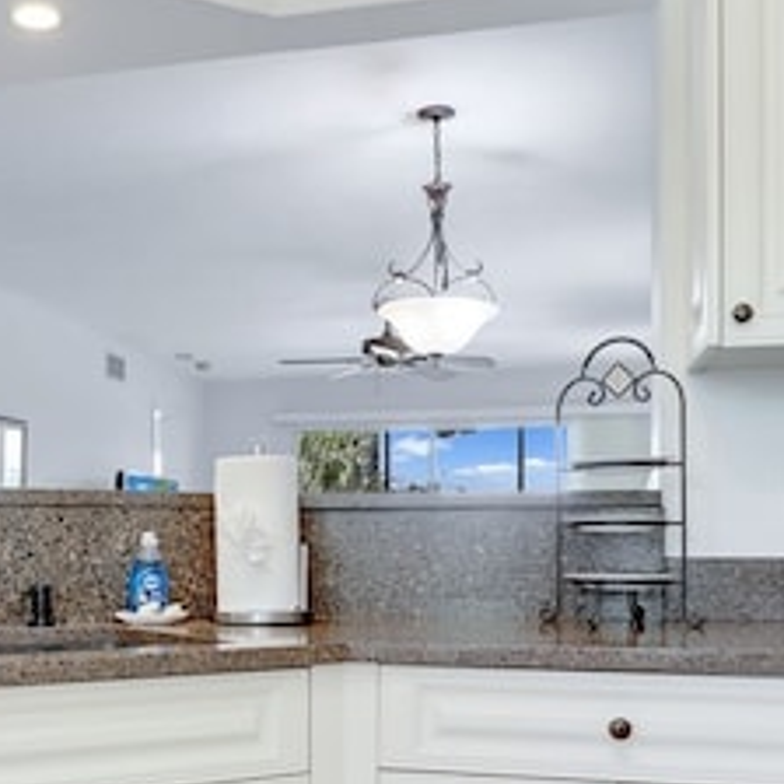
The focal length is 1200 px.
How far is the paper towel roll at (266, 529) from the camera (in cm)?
209.4
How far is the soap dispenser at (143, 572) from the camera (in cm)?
215.7
